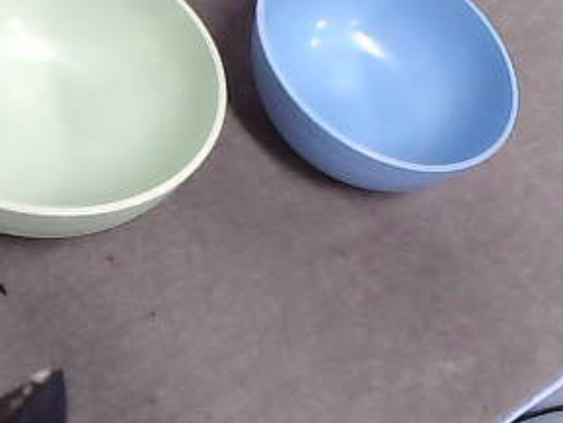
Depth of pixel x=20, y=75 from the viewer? about 39.9cm
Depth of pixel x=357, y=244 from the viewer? about 42.5cm
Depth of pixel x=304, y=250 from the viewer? about 41.3cm
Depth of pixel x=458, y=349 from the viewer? about 41.2cm
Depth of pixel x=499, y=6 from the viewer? about 56.3cm
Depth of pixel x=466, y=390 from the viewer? about 40.2cm
